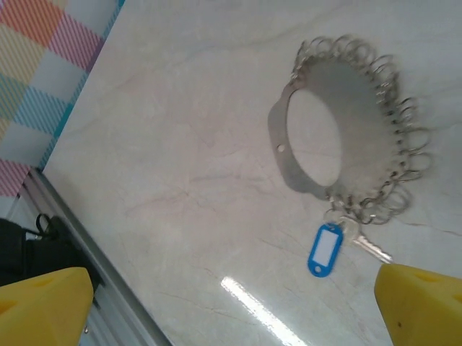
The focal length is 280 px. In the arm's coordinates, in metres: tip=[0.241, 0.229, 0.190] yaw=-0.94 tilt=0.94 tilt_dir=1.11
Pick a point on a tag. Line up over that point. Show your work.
Tag: pixel (325, 249)
Going straight down, the gripper lands at: (347, 274)
Offset right in the picture ≈ -0.015 m
Offset up in the picture ≈ 0.022 m
Picture right, in the arm's axes = (cos(yaw), sin(yaw)) = (cos(-0.94), sin(-0.94)) = (0.590, -0.808)
Picture up, in the arm's axes = (-sin(yaw), cos(yaw)) = (0.808, 0.590)
Move = offset right · picture right + offset up · picture up = -0.015 · (0.590, -0.808) + 0.022 · (0.808, 0.590) = (0.009, 0.025) m
Goal = tip + move = (0.241, 0.229) + (0.009, 0.025) = (0.250, 0.254) m
Length of the move = √(0.009² + 0.025²) = 0.027 m
Lined up before moving (within 0.02 m)? 0.027 ≥ 0.02, so no
